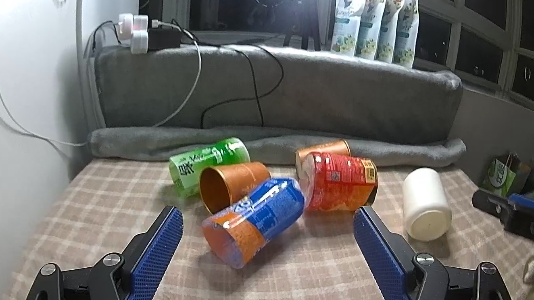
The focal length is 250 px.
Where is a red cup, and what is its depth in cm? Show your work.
Pixel: (338, 182)
Endpoints: (338, 210), (339, 154)
Size in pixels = √((339 − 338)² + (210 − 154)²) = 56 px
Physical size ≈ 7.5 cm
Depth = focal length × physical size ÷ size in pixels = 250 × 7.5 ÷ 56 = 33.5 cm
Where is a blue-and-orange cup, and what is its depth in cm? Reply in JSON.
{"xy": [253, 220], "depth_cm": 24.7}
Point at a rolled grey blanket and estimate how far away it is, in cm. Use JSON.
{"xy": [394, 151], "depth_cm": 45.2}
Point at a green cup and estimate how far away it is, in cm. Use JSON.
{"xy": [211, 154], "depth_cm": 35.7}
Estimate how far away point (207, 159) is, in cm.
34.9
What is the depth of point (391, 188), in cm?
40.8
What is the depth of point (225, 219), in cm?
23.7
